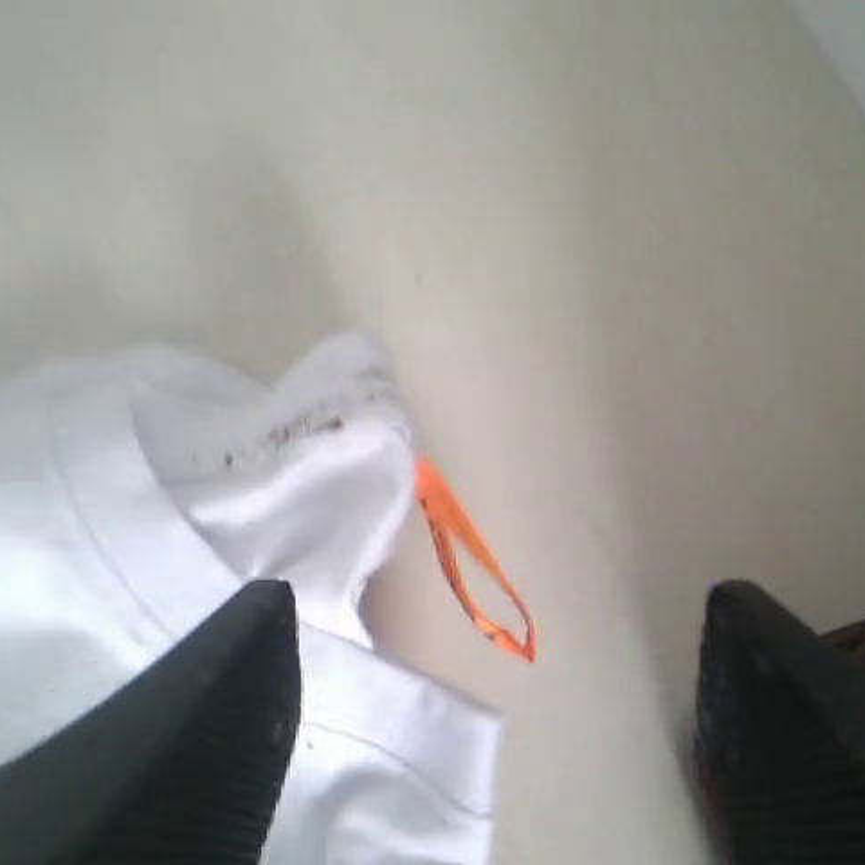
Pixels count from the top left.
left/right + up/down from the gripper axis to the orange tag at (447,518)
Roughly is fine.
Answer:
0.01 m to the left and 0.04 m down
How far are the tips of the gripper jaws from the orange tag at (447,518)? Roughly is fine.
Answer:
about 0.12 m
